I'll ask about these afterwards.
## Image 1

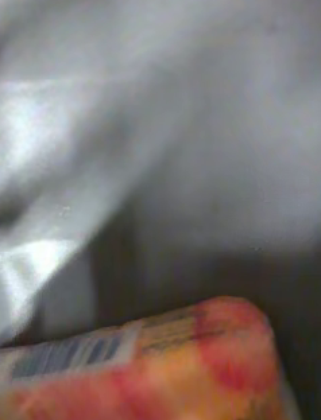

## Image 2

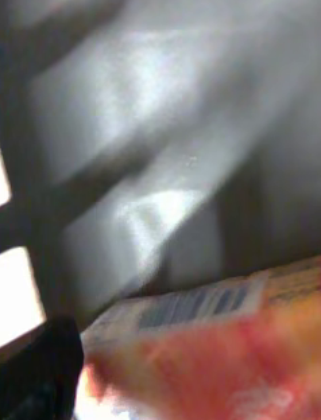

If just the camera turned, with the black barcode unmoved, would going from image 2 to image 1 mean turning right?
yes
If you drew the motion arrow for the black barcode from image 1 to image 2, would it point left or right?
right
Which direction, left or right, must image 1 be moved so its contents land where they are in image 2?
right
